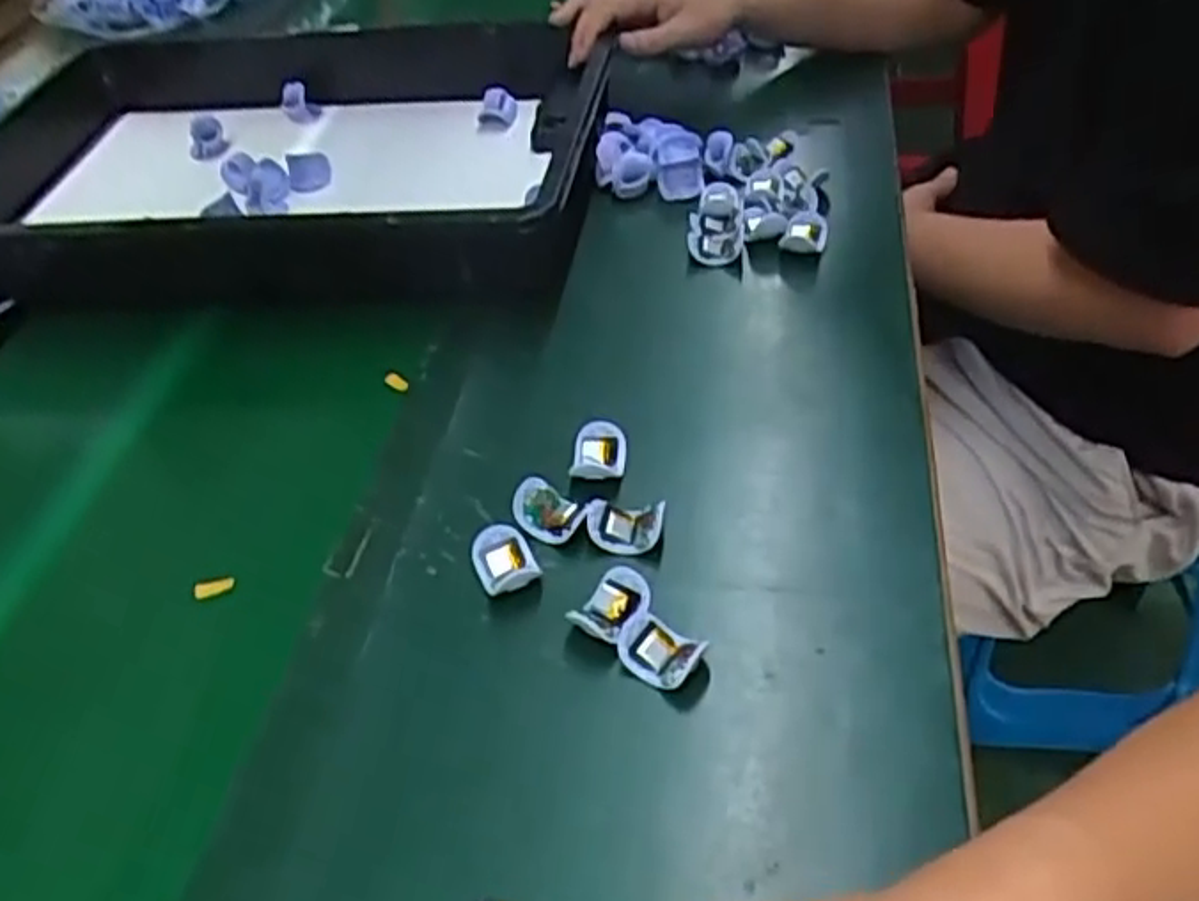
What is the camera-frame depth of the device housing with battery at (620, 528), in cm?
55.9
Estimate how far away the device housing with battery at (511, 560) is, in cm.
55.0
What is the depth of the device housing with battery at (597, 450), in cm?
60.3
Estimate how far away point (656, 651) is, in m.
0.49
